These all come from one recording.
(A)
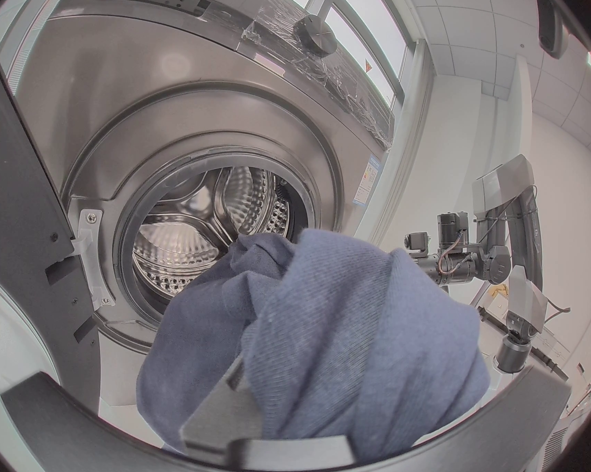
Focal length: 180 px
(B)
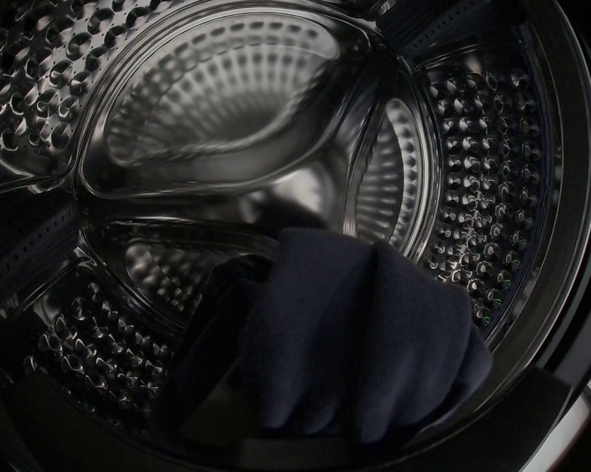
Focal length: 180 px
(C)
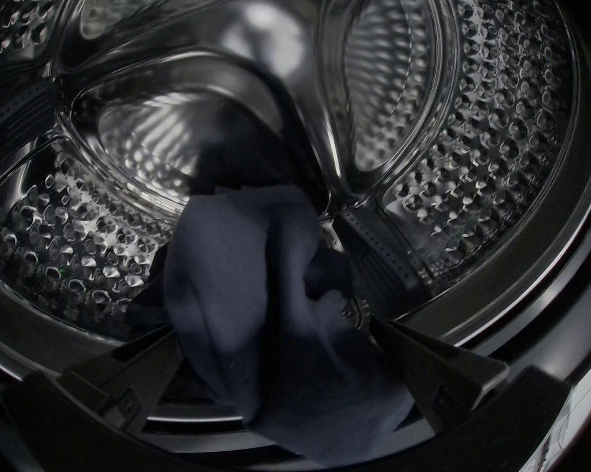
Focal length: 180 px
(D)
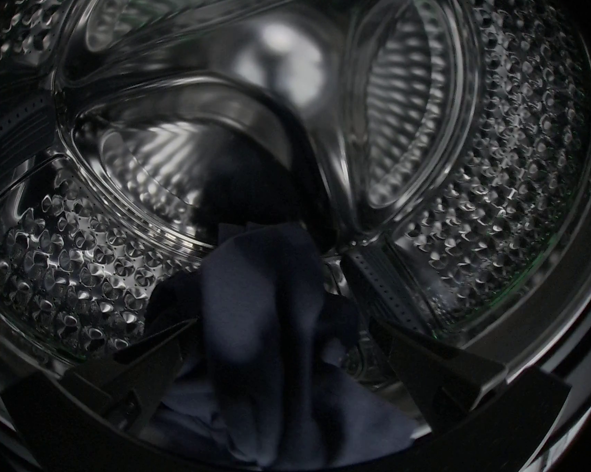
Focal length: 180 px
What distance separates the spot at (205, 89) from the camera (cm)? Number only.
10.9

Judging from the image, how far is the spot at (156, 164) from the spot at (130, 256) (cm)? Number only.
11.1

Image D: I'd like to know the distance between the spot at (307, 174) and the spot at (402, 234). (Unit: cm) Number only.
17.1

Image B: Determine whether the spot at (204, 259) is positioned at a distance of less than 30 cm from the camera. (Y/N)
Y

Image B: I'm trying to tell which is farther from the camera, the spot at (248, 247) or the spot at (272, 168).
spot at (248, 247)

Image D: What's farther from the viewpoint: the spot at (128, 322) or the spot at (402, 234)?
spot at (402, 234)

